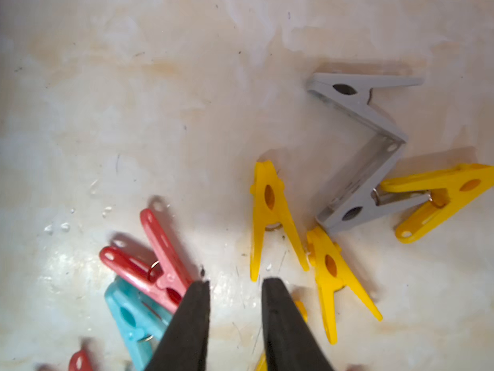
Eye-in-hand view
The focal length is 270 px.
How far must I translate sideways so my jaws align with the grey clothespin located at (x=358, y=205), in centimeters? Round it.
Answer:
6 right
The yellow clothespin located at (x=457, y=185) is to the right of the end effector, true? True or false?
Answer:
true
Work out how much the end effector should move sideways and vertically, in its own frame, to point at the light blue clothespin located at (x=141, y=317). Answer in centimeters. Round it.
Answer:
5 left, 4 down
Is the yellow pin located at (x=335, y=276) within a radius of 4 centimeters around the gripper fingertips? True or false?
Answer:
false
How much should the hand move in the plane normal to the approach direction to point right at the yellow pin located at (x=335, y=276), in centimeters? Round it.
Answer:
5 right, 3 down
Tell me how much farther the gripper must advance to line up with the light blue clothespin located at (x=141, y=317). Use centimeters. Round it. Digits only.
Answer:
2
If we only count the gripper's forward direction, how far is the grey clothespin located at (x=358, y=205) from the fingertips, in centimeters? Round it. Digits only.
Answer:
5
